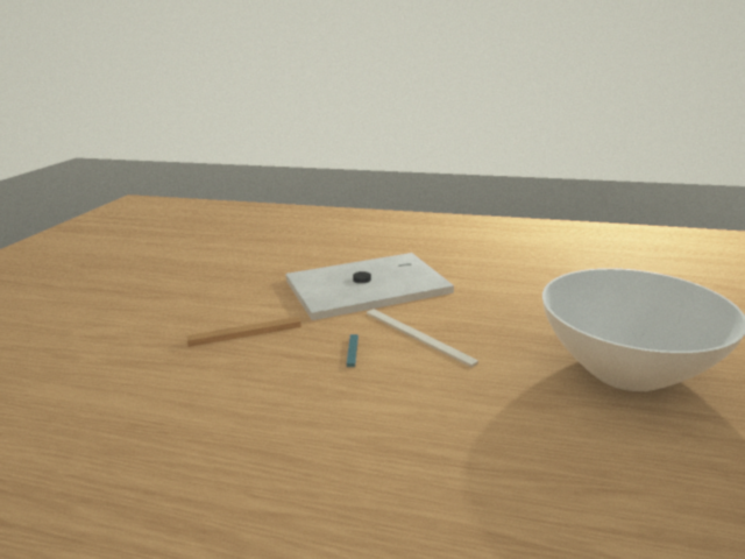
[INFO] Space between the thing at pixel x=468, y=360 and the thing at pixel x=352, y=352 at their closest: 4.7 centimeters
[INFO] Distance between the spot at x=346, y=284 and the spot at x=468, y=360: 23.2 centimeters
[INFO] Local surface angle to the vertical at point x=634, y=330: 44°
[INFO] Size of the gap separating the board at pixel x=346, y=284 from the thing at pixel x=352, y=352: 6.1 centimeters
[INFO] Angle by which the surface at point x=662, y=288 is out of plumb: 21°
